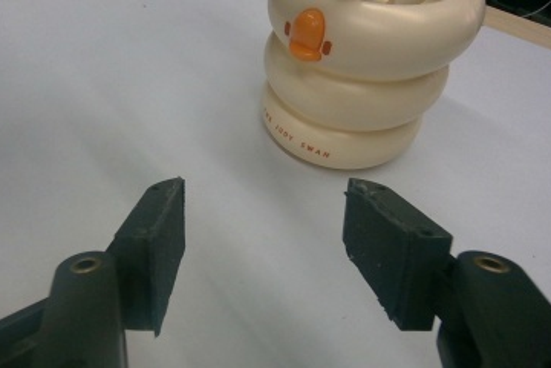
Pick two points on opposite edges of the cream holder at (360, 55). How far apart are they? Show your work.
Physical span: about 9.0 cm
Opposite edges: (268, 84), (444, 84)
Span in pixels = 444 - 268 = 176 px
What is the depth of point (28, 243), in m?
0.178
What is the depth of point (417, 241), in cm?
6.7
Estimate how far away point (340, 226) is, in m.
0.184
